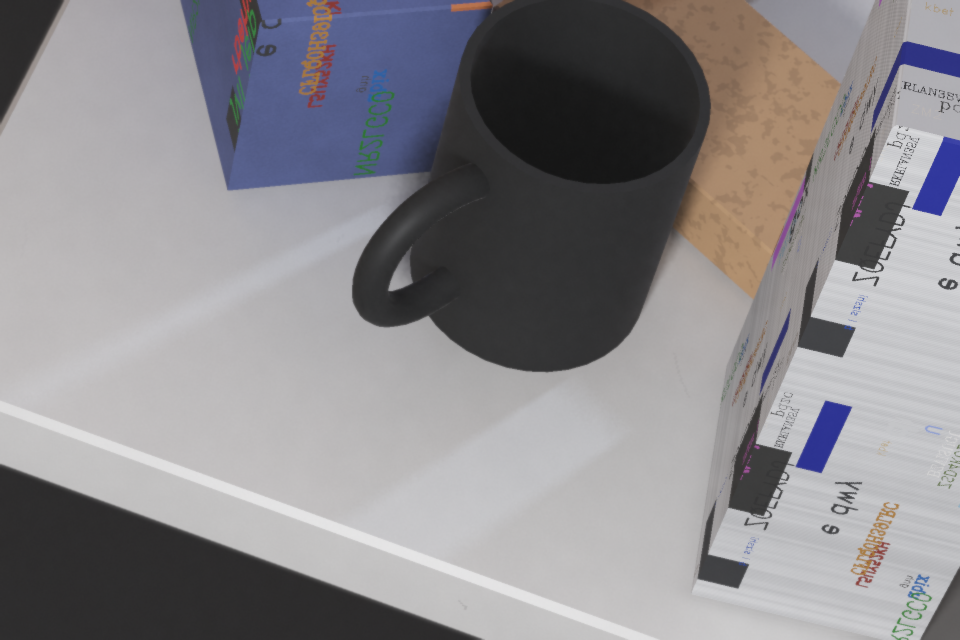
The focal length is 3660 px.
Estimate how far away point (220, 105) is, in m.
1.037
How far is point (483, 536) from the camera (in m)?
0.989
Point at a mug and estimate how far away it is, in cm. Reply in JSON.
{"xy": [525, 227], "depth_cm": 97.1}
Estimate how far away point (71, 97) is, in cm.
105.0
